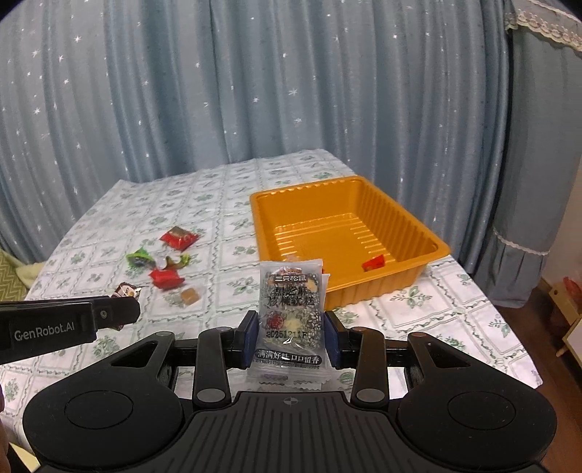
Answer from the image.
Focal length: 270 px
Checking pixel (496,316) against pixel (500,280), the farther from the camera turns out to be pixel (500,280).
By my estimate, pixel (322,35) is 72.5 cm from the camera.
In this image, the depth of pixel (137,64) is roughly 65.3 cm.
